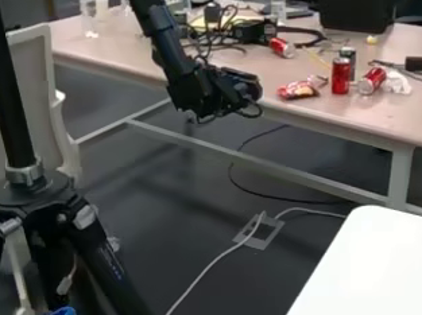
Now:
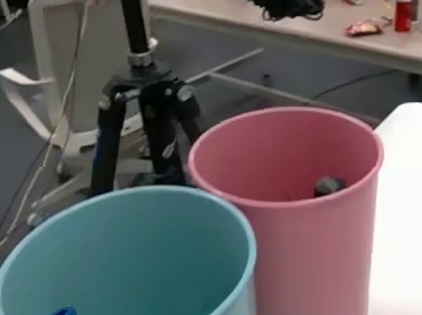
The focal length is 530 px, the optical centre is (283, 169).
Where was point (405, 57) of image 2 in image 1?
[345, 125]
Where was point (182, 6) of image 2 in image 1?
[94, 55]
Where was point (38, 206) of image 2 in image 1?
out of view
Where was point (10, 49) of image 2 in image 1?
out of view
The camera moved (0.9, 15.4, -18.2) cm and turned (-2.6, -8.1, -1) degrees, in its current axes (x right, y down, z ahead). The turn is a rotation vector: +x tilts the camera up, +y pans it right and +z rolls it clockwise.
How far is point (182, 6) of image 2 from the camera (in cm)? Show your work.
Same point in image 1: (94, 55)
Lens distortion: small
Corrected for the turn = (94, 55) rotated by (2.6, 8.1, 1) degrees = (176, 32)
Parallax in y = 32 − 6 = 26 px
Pixels from centre = 32 − 169 = -137 px
Depth = (focal length × move down − pixels from centre × move ahead) / parallax = (530 × 15.4 − (-137) × (-18.2)) / 26 = (8162 − 2493.4) / 26 = 5668.6 / 26 = 218.0 cm
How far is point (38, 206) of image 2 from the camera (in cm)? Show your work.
Same point in image 1: out of view, so can't triangulate
Depth by eye ≈ 208.2 cm
